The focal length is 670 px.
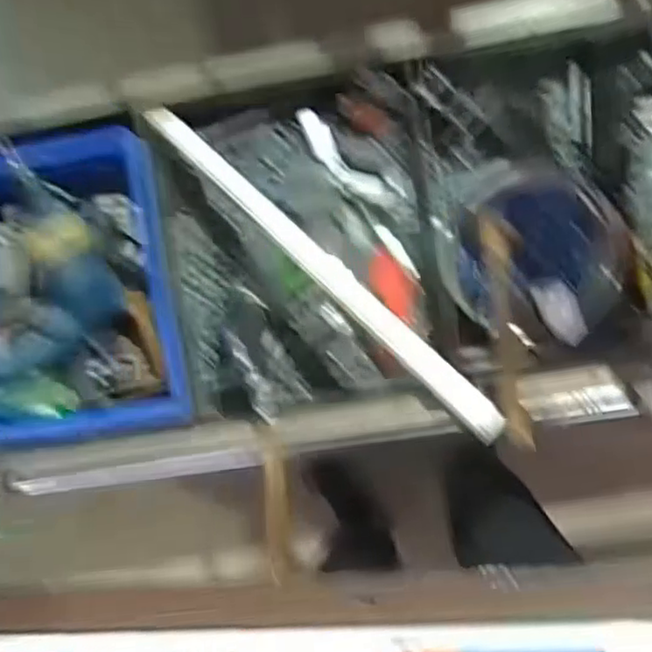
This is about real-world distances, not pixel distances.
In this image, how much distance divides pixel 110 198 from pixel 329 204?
10.67 inches

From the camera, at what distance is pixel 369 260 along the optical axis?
0.862 meters

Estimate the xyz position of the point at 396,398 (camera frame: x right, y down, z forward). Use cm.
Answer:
(9.3, 9.6, 88.4)

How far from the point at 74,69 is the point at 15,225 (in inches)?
24.74

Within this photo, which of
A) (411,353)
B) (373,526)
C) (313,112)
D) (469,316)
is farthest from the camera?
(373,526)

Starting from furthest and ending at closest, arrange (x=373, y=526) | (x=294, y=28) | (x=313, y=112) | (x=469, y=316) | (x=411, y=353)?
(x=294, y=28)
(x=373, y=526)
(x=313, y=112)
(x=469, y=316)
(x=411, y=353)

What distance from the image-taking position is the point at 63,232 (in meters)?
0.739

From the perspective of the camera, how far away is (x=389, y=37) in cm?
132.6

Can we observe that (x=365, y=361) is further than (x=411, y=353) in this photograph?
Yes

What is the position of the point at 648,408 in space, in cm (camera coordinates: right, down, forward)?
(30.3, 7.7, 62.4)

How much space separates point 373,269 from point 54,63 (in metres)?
0.865

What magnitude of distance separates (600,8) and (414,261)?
77.4 centimetres

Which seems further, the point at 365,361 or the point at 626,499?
the point at 626,499

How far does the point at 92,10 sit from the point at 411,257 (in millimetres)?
946

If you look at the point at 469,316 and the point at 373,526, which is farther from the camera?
the point at 373,526

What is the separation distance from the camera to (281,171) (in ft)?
2.840

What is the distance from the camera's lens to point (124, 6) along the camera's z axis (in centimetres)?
137.2

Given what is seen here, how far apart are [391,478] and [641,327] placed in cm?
61.6

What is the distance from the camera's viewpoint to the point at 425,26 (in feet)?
4.570

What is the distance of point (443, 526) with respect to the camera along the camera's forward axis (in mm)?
1203

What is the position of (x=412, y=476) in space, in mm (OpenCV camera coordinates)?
(162, 280, 1245)

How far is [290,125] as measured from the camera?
0.878m

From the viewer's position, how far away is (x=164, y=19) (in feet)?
4.602
